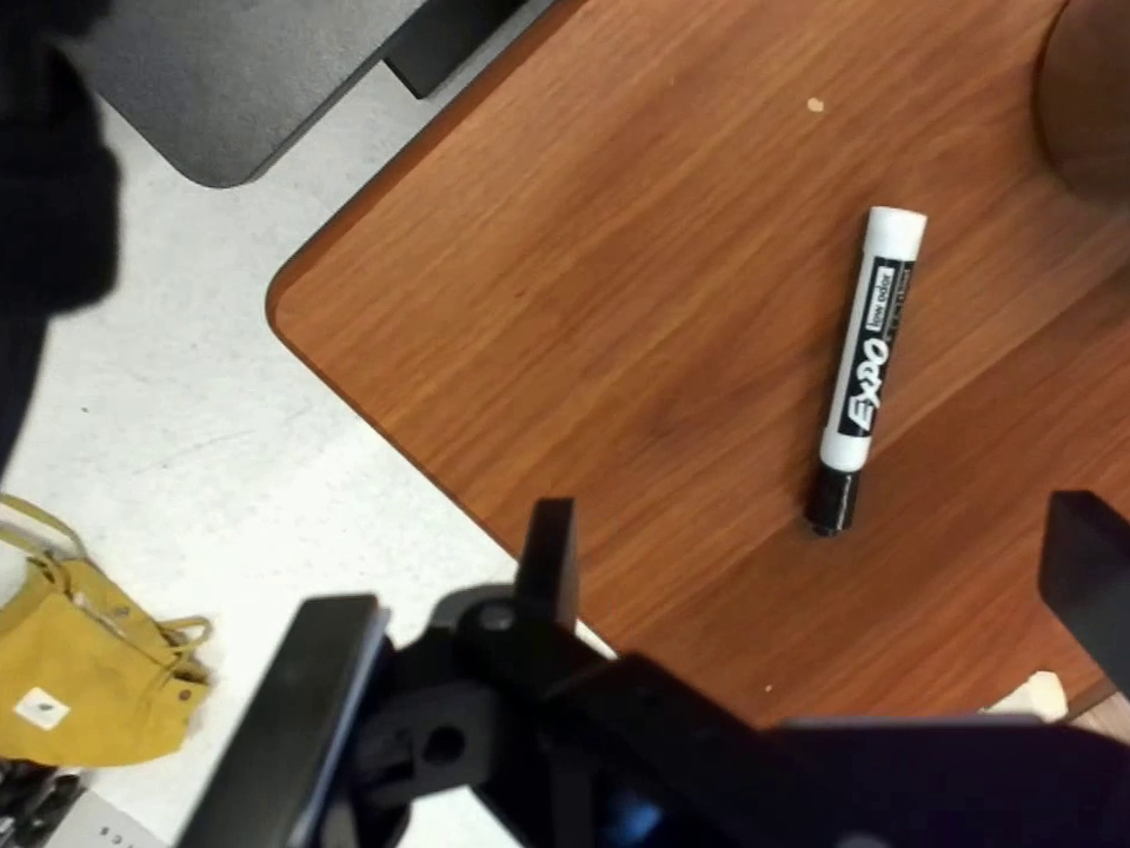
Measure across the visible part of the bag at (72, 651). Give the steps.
Physical size ≈ 25.8 cm
Edge pixels: (13, 761), (111, 580)
Size in the image = √((111 - 13)² + (761 - 580)²) = 206 px
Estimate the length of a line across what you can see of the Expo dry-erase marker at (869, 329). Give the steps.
Physical size ≈ 12.4 cm
Edge pixels: (818, 534), (900, 208)
Size in the image = √((900 - 818)² + (534 - 208)²) = 336 px
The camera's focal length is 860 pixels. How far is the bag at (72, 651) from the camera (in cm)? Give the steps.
Distance from the camera = focal length × physical size / size in the image = 860 × 25.8 / 206 = 107.7 cm
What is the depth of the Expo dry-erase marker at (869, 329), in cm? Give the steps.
Distance from the camera = focal length × physical size / size in the image = 860 × 12.4 / 336 = 31.7 cm
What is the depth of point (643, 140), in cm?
29.0
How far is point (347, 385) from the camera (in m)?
0.310
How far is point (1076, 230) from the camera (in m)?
0.310
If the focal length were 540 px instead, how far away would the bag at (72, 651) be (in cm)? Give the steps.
Distance from the camera = focal length × physical size / size in the image = 540 × 25.8 / 206 = 67.6 cm
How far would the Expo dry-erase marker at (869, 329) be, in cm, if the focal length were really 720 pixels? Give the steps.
Distance from the camera = focal length × physical size / size in the image = 720 × 12.4 / 336 = 26.6 cm
